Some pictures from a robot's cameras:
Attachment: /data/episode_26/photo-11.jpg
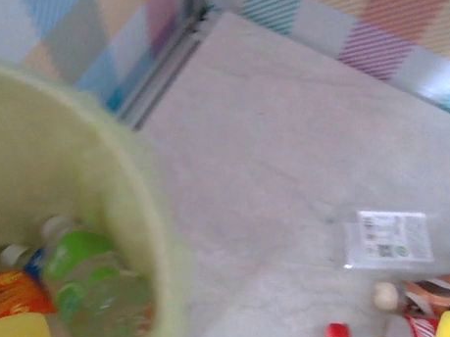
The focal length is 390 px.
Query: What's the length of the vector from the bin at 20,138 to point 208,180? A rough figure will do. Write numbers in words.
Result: Twenty-eight centimetres
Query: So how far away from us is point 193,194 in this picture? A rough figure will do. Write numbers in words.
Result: Fifty centimetres
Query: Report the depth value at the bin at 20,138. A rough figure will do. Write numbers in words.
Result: Twenty-five centimetres
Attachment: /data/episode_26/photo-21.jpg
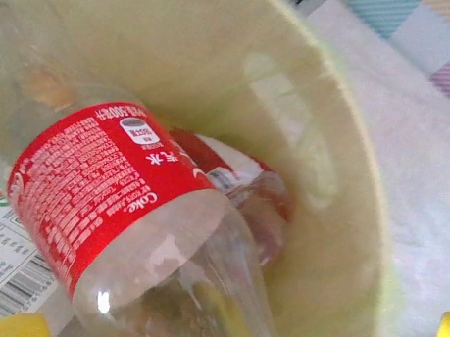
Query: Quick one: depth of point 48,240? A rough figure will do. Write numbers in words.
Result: Twelve centimetres
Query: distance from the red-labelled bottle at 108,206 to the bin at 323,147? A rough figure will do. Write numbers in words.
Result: Ten centimetres
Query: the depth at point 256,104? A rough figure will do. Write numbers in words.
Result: Twenty-one centimetres
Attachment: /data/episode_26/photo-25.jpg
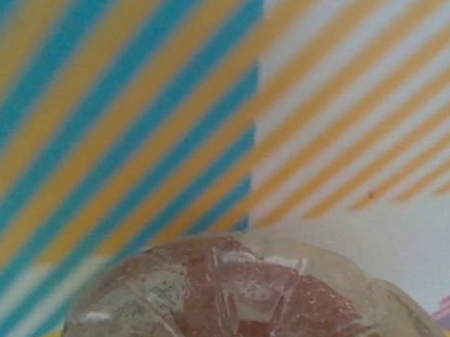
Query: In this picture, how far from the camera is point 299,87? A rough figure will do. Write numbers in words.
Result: Seven centimetres
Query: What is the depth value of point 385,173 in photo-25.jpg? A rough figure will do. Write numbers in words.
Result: Nine centimetres
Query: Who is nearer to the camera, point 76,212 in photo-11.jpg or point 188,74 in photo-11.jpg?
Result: Point 76,212 in photo-11.jpg
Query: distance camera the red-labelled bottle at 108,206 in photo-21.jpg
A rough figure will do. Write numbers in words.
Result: Eleven centimetres
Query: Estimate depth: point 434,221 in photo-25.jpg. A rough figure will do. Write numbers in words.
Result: Eleven centimetres
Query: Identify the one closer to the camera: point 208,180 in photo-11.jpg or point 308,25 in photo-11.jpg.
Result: Point 208,180 in photo-11.jpg
